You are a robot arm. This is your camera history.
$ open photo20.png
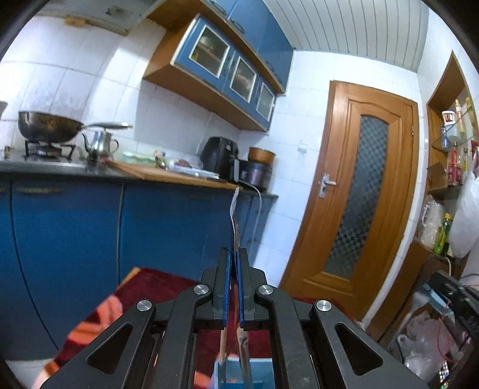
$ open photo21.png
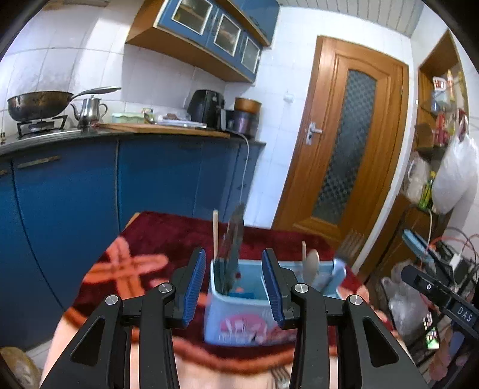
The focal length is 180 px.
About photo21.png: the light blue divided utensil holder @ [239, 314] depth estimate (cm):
16.6
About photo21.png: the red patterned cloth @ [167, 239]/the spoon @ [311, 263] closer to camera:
spoon
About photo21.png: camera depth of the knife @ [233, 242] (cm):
18.4
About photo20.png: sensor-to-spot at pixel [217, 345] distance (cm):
23.7
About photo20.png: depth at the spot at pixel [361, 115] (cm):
107.9
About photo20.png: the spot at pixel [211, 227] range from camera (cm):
94.6
